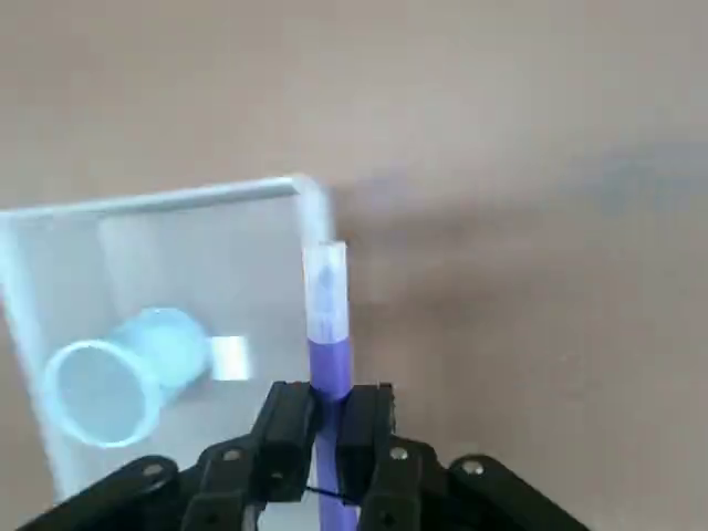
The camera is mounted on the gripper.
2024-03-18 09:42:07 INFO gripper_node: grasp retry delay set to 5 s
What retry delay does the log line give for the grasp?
The grasp retry delay is set to 5 s.

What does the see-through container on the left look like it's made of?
Clear plastic

The point @ column 116, row 376 — depth? I need it in meters.
0.403

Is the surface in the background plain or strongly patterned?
It looks mostly plain, with some soft, blurry darker patches.

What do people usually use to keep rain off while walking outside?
An umbrella

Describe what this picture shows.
A black gripper holds a purple pen-like object with a clear end, beside a see-through container with a pale blue cup-shaped item in it, over a brownish surface.

